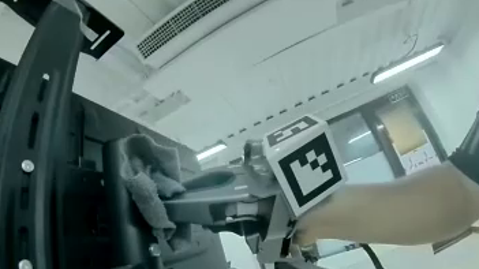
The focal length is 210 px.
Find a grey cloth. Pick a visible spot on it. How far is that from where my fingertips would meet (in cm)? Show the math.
Where the fingertips would meet: at (227, 260), depth ≈ 11.0 cm
Grey cloth: at (152, 167), depth ≈ 21.8 cm
Forward = object depth − fingertip depth = 21.8 − 11.0 = 10.8 cm
Right of the fingertips ≈ -7.5 cm
Down from the fingertips ≈ -5.2 cm
Distance = √(forward² + right² + down²) = √(10.8² + (-7.5)² + (-5.2)²) = 14.1 cm
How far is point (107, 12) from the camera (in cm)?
117.1
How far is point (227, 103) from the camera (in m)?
2.74
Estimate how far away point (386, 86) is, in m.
2.79
